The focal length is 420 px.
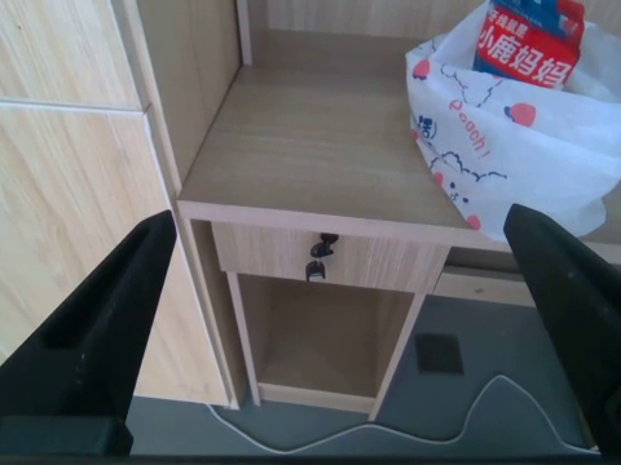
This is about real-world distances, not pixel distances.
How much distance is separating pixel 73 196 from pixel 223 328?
0.343 m

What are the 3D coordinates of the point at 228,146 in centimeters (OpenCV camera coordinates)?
(-10.3, -10.7, 53.2)

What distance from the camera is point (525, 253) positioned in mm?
120

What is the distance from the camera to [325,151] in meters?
0.533

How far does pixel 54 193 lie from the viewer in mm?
474

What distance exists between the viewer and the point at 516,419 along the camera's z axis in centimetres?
98.1

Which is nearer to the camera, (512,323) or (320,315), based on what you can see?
(320,315)

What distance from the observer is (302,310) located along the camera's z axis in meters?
1.013

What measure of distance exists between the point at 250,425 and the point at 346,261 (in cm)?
60.9

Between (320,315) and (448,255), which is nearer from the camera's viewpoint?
(448,255)

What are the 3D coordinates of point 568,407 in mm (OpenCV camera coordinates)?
(604, 411, 1005)

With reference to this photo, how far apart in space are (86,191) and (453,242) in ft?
1.338

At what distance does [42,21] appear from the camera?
334mm

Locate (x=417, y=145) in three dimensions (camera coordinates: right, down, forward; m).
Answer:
(0.135, -0.110, 0.548)

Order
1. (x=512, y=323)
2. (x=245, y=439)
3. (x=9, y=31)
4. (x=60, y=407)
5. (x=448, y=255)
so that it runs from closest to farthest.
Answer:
(x=60, y=407), (x=9, y=31), (x=448, y=255), (x=245, y=439), (x=512, y=323)

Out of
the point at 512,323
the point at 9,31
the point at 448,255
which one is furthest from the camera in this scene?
the point at 512,323

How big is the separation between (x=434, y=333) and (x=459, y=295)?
0.583 meters

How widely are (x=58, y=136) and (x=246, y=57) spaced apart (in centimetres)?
33.6

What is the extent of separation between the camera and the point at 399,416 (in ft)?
3.201

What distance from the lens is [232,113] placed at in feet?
1.909

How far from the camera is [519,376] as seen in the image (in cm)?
104.4

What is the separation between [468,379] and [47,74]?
1.032m

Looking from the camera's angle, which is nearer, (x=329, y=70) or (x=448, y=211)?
(x=448, y=211)
